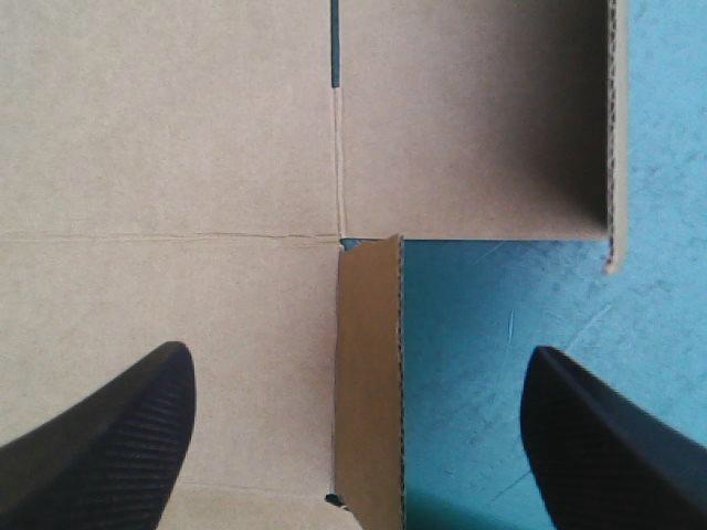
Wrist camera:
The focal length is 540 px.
> Is the separation between the box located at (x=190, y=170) and the tool tip below 20 centimeters? Yes or no?
Yes.
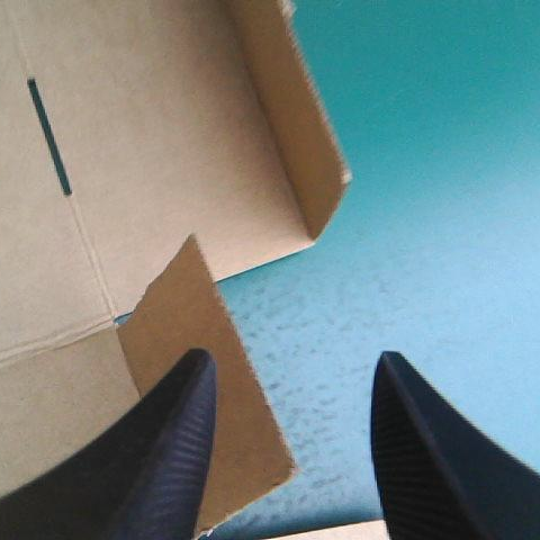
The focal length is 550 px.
> Is the separation between the box located at (x=172, y=113) and the tool tip below 12 centimeters? Yes or no?
No.
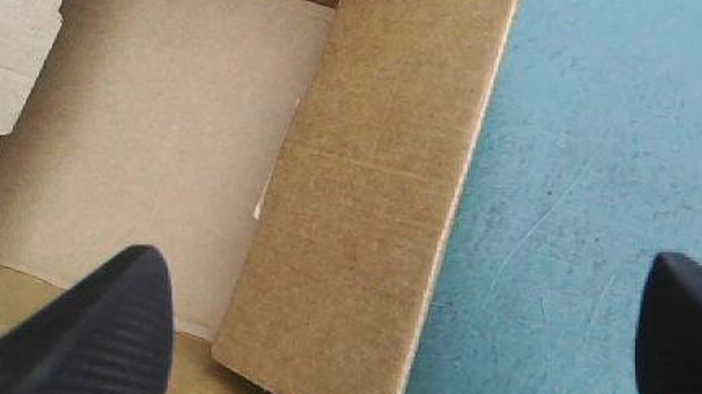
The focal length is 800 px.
> Is the separation between the box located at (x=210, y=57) and the tool tip below 60 centimeters? Yes or no?
Yes.
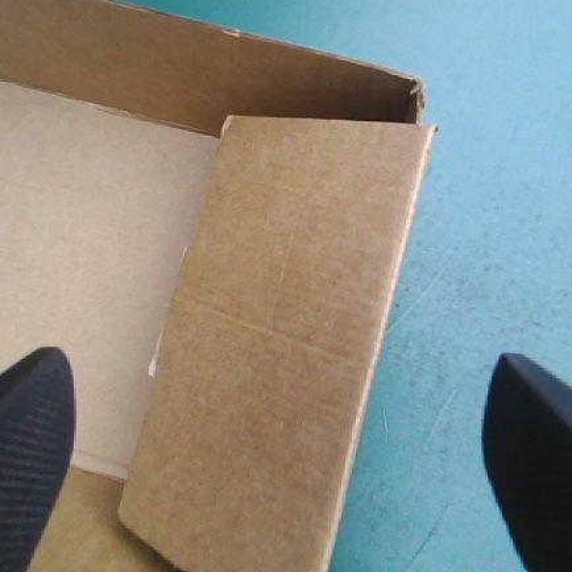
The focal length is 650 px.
> Is the separation between the box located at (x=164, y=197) and the tool tip below 50 centimeters? Yes or no?
Yes.
